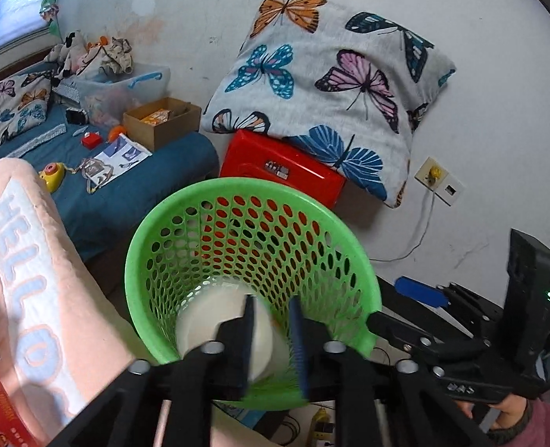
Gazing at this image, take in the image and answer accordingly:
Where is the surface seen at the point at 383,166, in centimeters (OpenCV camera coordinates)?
(23.6, -12.8, 47.9)

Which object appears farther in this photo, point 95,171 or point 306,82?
point 95,171

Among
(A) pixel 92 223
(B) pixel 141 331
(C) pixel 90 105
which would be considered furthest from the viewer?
(C) pixel 90 105

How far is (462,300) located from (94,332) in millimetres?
321

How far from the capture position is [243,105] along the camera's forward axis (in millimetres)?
538

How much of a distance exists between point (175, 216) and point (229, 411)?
1.053 feet

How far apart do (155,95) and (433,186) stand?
1.15 meters

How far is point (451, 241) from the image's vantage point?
71.7cm

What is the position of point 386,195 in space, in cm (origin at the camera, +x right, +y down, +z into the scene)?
(24.9, -6.5, 49.5)

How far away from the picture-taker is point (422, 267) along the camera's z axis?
834 millimetres

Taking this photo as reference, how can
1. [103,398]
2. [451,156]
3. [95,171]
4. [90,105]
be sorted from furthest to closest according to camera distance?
[90,105] → [95,171] → [451,156] → [103,398]

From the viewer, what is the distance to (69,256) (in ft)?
0.58

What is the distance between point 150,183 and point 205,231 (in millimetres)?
488

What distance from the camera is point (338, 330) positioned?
26.5cm

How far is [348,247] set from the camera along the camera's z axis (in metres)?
0.30

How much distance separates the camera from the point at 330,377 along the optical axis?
2.64 inches

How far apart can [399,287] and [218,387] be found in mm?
208

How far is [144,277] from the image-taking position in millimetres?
194

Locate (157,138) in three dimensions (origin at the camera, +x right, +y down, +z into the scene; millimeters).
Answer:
(-419, -316, 759)

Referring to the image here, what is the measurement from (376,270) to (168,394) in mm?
1022

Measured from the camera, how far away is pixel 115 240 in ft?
1.90

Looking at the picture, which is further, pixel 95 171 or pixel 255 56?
pixel 95 171

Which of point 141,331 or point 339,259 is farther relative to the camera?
point 339,259
